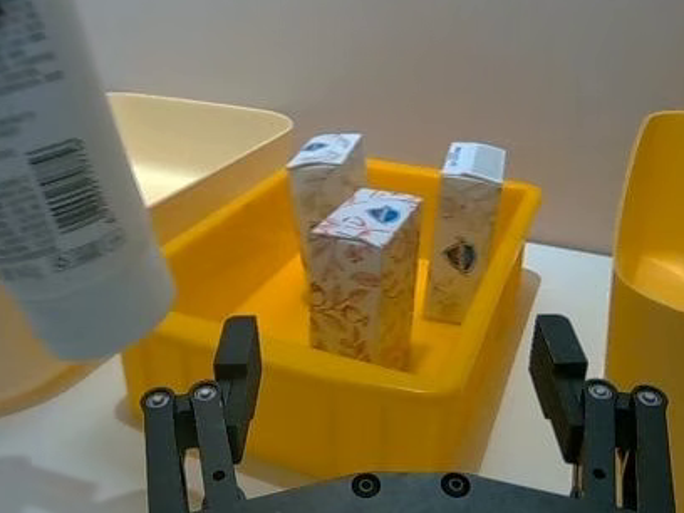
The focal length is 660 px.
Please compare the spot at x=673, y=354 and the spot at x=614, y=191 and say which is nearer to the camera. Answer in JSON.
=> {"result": "spot at x=673, y=354"}
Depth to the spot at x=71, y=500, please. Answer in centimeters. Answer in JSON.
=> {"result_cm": 29.8}
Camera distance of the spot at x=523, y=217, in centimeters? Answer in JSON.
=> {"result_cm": 39.5}
